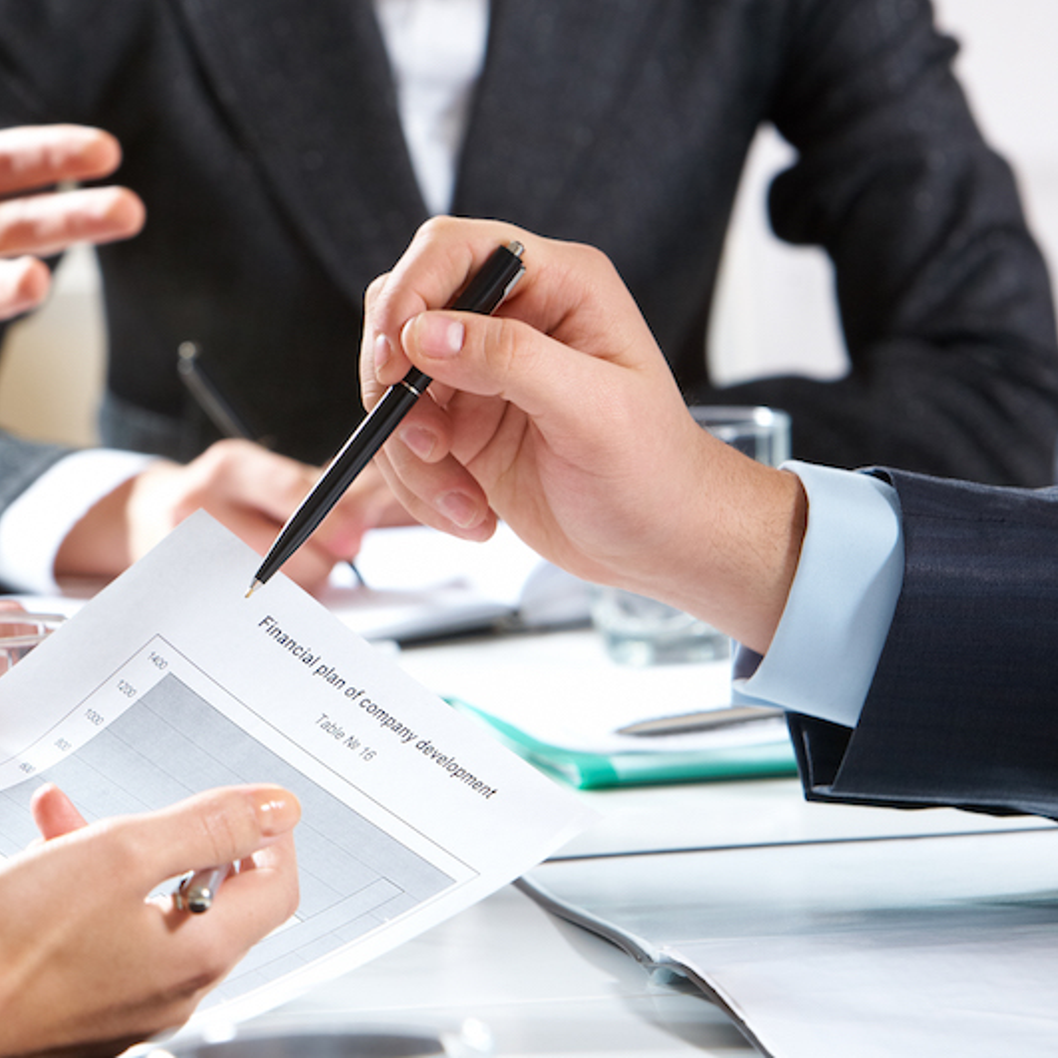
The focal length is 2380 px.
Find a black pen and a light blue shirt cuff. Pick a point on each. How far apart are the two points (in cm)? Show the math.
Black pen: pixel (385, 419), depth ≈ 71.0 cm
Light blue shirt cuff: pixel (835, 598), depth ≈ 72.1 cm
Difference across the image ≈ 14.7 cm
Depth difference = 72.1 - 71.0 = 1.1 cm
Distance = sqrt(difference across the image^2 + depth difference^2) = sqrt(14.7^2 + 1.1^2) = 14.7 cm
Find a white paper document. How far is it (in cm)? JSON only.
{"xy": [110, 754], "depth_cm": 68.0}
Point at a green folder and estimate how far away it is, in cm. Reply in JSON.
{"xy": [638, 766], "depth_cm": 82.9}
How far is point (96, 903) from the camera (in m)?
0.59
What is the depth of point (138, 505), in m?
1.14
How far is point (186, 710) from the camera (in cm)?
68.5
